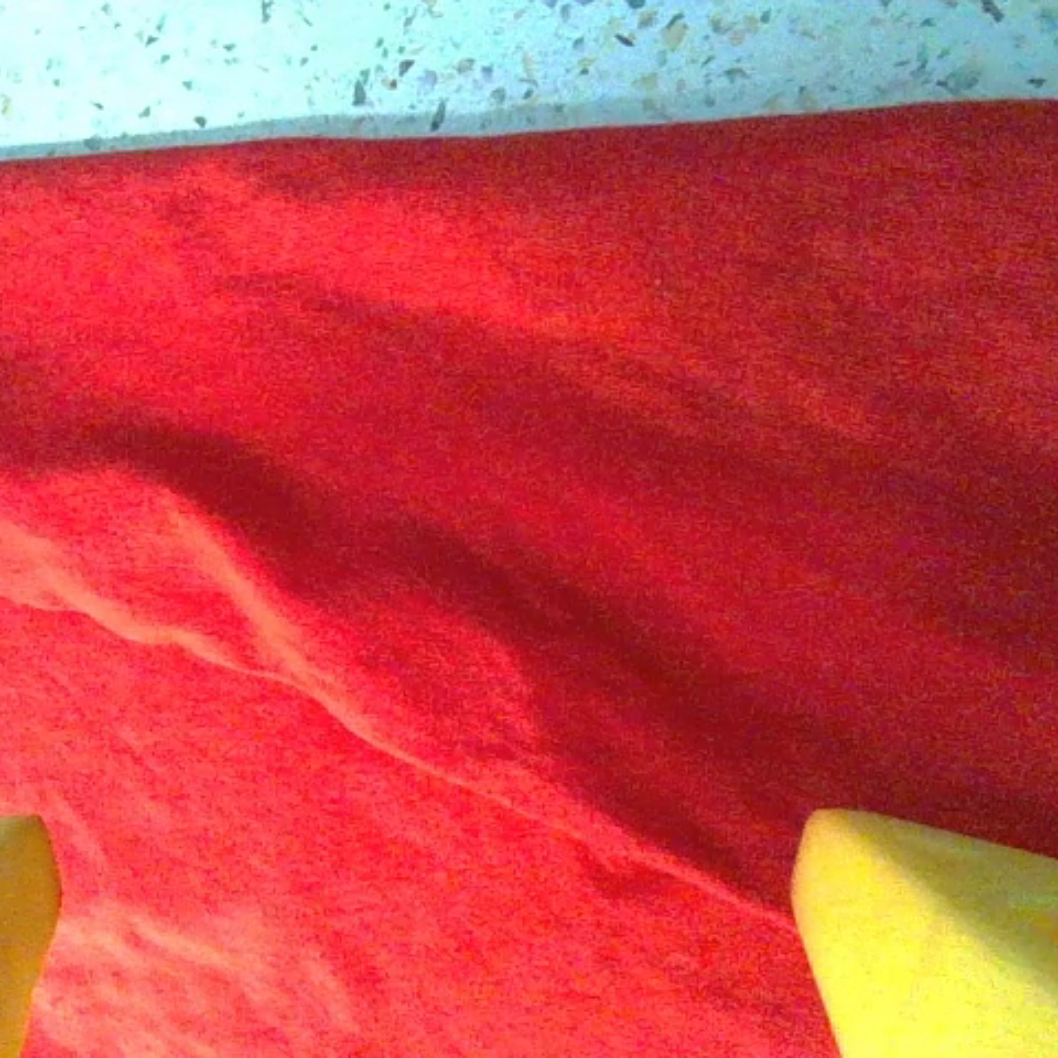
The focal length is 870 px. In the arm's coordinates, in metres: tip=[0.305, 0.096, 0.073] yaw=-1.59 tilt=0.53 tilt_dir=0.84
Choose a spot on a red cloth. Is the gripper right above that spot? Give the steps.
Red cloth: at (424, 545)
Going straight down, the gripper lands at: (550, 718)
Gap right in the picture ≈ -0.023 m
Gap up in the picture ≈ 0.027 m
Picture right, in the arm's axes = (cos(yaw), sin(yaw)) = (cos(-1.59), sin(-1.59)) = (-0.019, -1.000)
Picture up, in the arm's axes = (-sin(yaw), cos(yaw)) = (1.000, -0.019)
Move = gap right · picture right + gap up · picture up = -0.023 · (-0.019, -1.000) + 0.027 · (1.000, -0.019) = (0.027, 0.022) m
Goal = tip + move = (0.305, 0.096) + (0.027, 0.022) = (0.332, 0.118) m
Length of the move = √(0.027² + 0.022²) = 0.035 m
Lined up (within 0.02 m)? 0.035 ≥ 0.02, so no
